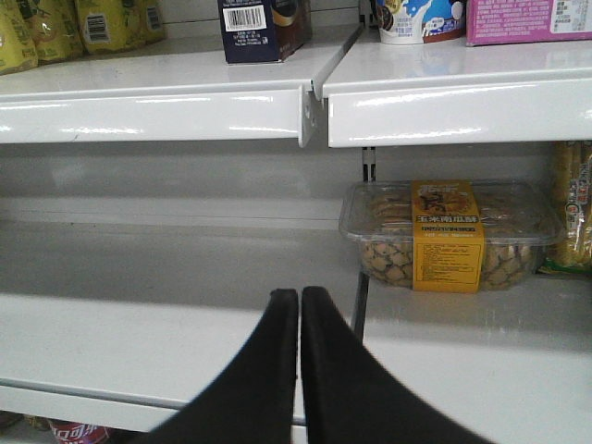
If I'm looking through this camera, how far away is pixel (63, 303)? Give it in cm. Digits only.
60.3
Find the distance between pixel (430, 374) and the camera. Give it in cm. Digits only.
43.4
Depth comparison between pixel (447, 95) and pixel (47, 185): which is farther?
pixel (47, 185)
Estimate depth: pixel (453, 354). Give it in cm. Digits only.
45.4
How much more distant than pixel (437, 319) is pixel (22, 171)? Give it in cm. Digits only.
29.4
What's the as-the-crow-flies distance from pixel (447, 95) to pixel (47, 185)? Give it in cm. Digits only.
76.5
Distance of pixel (22, 171) relative to pixel (430, 374)? Give it in cm. Digits only.
74.0
